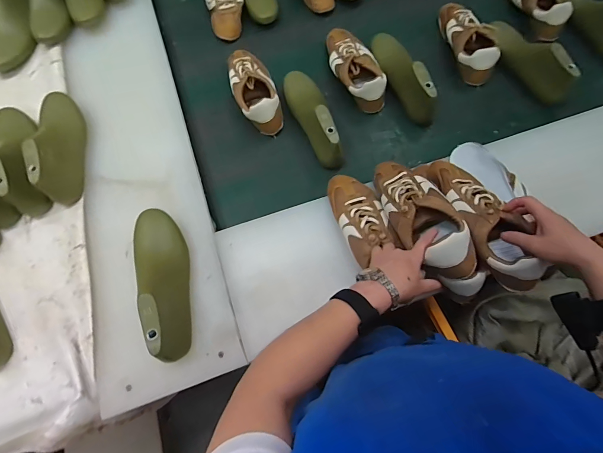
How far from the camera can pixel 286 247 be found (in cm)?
62.7

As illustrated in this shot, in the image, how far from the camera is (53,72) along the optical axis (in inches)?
31.30

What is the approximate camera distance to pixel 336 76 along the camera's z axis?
802 millimetres

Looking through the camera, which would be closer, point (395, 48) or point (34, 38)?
point (395, 48)

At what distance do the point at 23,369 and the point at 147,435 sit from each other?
1.998 ft

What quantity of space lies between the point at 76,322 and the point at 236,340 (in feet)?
0.92

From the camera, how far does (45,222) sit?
0.66 meters

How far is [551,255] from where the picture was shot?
44.1 cm

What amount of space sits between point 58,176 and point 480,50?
0.94m

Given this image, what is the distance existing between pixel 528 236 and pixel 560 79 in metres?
0.50

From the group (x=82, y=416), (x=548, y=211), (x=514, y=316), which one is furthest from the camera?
(x=514, y=316)

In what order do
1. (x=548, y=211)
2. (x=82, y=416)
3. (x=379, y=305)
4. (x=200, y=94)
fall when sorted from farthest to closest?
(x=200, y=94), (x=82, y=416), (x=548, y=211), (x=379, y=305)

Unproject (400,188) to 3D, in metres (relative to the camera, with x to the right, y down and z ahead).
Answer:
(0.168, -0.065, 0.564)

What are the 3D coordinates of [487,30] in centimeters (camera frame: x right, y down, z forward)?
(43.4, -45.6, 77.7)

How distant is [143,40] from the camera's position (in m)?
0.84

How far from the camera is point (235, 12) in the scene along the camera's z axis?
2.862 ft

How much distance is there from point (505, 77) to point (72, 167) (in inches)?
38.50

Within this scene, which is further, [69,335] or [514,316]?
[514,316]

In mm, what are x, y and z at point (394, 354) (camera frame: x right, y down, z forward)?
(99, 136, 355)

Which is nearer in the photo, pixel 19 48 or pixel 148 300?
pixel 148 300

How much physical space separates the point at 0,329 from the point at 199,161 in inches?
18.38

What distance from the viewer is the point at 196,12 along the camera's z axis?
3.088 ft

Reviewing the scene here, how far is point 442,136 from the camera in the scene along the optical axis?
736 mm
